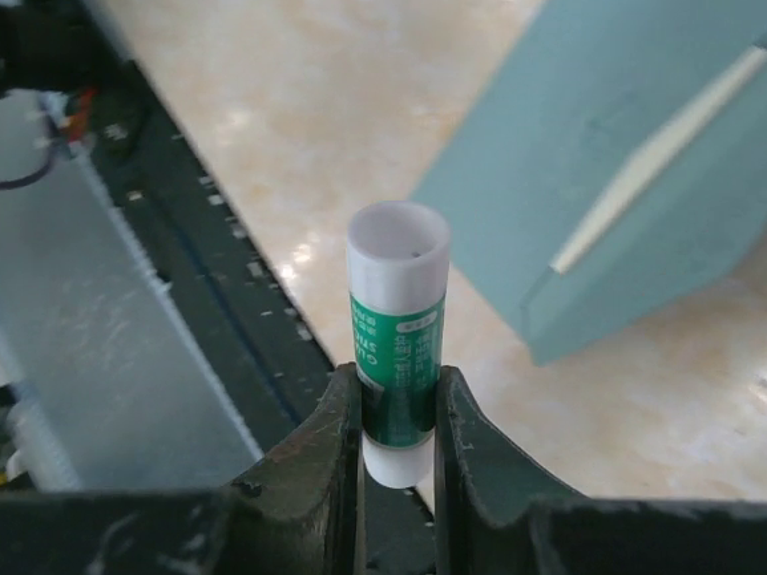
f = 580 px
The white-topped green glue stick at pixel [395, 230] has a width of 0.7 inches.
